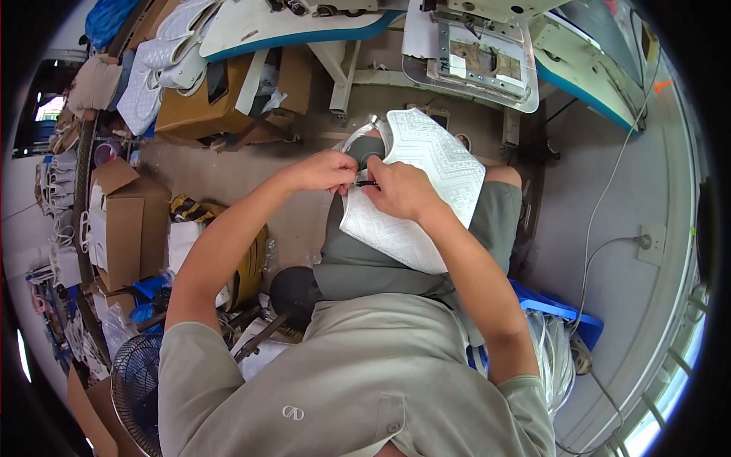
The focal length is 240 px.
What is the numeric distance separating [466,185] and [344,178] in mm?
265

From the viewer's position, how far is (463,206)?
0.44 meters

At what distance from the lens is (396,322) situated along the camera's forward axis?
34.0cm

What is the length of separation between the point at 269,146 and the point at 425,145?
0.96 metres

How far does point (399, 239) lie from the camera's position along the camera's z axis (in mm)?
420

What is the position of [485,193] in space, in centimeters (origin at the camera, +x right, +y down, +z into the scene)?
(28.2, -9.3, 45.8)

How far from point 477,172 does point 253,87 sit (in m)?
0.65

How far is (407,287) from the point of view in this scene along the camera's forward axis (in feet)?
1.35

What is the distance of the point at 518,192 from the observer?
44.5cm

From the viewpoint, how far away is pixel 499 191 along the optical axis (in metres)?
0.44

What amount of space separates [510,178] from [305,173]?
1.520 feet

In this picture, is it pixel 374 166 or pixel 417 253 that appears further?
pixel 417 253

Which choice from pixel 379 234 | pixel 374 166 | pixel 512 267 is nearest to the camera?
pixel 374 166

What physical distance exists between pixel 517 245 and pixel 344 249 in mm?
789

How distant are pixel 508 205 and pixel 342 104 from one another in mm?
764

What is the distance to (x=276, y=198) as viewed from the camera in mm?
349

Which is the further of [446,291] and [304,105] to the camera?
[304,105]

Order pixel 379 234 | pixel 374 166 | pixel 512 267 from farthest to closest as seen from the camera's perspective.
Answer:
pixel 512 267 → pixel 379 234 → pixel 374 166

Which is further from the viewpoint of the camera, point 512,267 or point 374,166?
point 512,267

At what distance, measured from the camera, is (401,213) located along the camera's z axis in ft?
1.11

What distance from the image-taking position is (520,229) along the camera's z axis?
0.89m

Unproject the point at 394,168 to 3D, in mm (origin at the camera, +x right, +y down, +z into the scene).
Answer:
(59, -104, 354)

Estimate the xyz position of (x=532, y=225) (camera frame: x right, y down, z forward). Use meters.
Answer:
(0.802, -0.045, 0.860)
